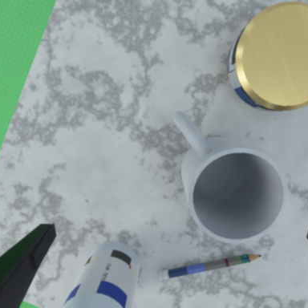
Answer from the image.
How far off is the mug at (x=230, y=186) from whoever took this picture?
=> 0.247 meters
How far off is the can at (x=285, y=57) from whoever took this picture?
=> 0.197 meters
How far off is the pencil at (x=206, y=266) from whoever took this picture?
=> 0.258 meters
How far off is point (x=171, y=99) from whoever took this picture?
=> 0.241 meters
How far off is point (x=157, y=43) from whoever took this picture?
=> 0.233 meters
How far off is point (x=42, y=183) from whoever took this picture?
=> 0.260 meters
